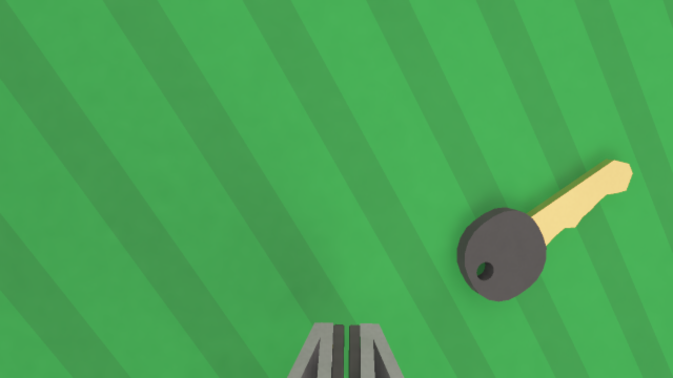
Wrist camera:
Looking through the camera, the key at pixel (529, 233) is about 118 mm away.
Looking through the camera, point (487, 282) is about 117 mm away.
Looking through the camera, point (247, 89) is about 100 mm away.
